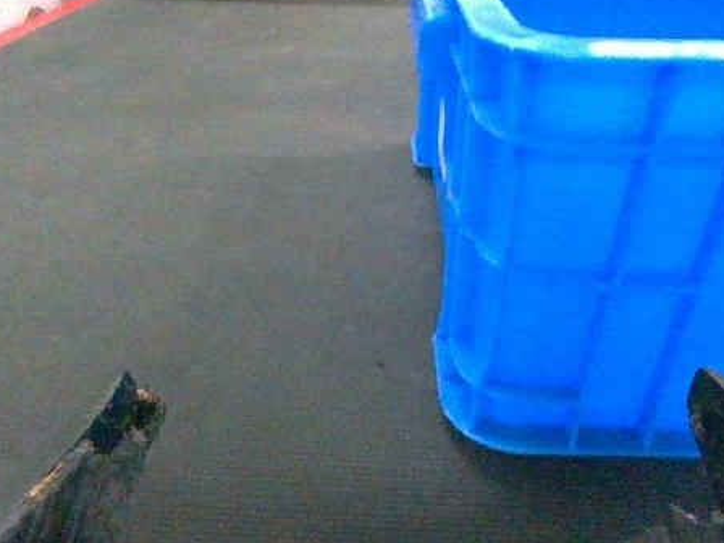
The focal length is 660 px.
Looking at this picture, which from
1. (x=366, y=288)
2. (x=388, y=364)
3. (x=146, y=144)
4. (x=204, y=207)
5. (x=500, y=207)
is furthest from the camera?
(x=146, y=144)

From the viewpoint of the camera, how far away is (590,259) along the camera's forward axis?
212 mm

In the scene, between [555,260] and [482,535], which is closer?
[555,260]

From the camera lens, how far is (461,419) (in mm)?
271

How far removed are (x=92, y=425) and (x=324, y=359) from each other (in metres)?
0.233

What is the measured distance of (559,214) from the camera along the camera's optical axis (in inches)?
8.02

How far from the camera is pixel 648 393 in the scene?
9.70 inches

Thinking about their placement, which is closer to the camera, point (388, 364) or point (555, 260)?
point (555, 260)

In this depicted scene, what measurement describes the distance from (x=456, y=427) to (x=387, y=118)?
1.216ft

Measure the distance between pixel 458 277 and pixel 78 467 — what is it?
0.191 m

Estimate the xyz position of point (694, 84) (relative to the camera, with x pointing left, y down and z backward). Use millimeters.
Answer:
(-89, -50, -173)

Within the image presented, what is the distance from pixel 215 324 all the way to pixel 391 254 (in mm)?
115

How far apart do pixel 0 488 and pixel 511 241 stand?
0.168 metres

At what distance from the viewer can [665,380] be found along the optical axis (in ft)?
0.788

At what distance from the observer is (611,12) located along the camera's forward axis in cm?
46.4

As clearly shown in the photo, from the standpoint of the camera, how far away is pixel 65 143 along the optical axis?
541 mm

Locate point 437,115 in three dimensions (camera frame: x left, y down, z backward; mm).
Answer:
(-49, -101, -420)

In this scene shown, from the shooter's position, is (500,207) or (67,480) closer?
(67,480)

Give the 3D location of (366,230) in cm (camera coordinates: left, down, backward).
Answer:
(-0.3, -2.7, -41.9)

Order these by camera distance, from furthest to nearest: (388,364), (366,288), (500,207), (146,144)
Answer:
(146,144) → (366,288) → (388,364) → (500,207)

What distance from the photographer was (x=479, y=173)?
221 millimetres

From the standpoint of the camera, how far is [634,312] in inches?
8.77

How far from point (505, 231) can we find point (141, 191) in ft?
1.068
